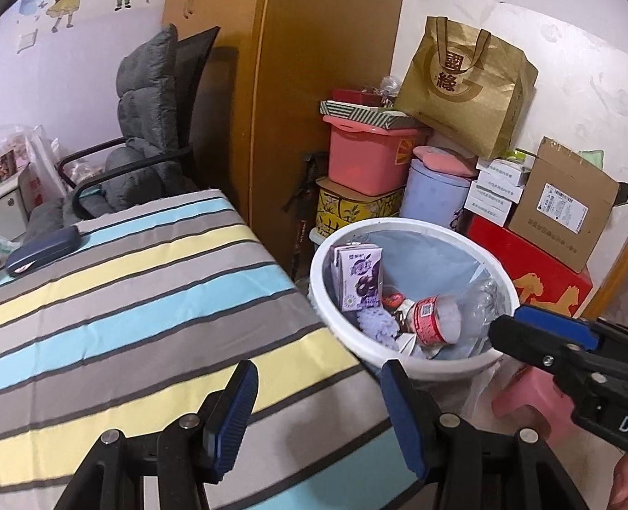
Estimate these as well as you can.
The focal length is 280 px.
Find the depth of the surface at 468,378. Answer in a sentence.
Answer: Along the camera's viewing axis, the surface at 468,378 is 19.9 centimeters out.
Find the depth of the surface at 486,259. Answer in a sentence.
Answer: Along the camera's viewing axis, the surface at 486,259 is 31.6 centimeters out.
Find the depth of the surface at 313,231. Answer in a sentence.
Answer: Along the camera's viewing axis, the surface at 313,231 is 92.0 centimeters out.
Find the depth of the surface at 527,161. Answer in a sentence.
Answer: Along the camera's viewing axis, the surface at 527,161 is 60.5 centimeters out.
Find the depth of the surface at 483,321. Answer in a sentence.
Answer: Along the camera's viewing axis, the surface at 483,321 is 23.8 centimeters out.
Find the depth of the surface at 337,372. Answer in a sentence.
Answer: Along the camera's viewing axis, the surface at 337,372 is 20.4 centimeters out.
